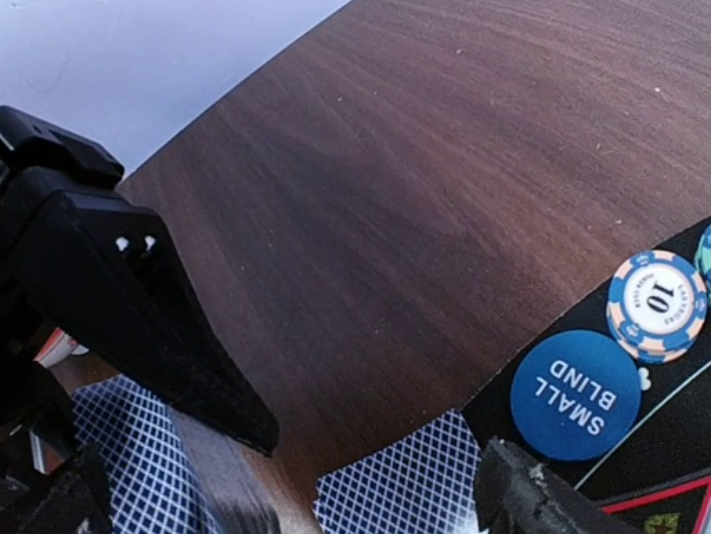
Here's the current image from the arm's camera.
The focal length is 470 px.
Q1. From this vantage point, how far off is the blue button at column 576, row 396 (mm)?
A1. I'd say 135 mm.

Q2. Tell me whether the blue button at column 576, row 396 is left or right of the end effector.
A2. Right, as far as I can tell.

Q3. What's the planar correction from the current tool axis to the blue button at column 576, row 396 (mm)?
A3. Go 98 mm right and 21 mm down.

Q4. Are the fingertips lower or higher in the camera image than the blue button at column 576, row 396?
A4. The fingertips are lower in the camera image.

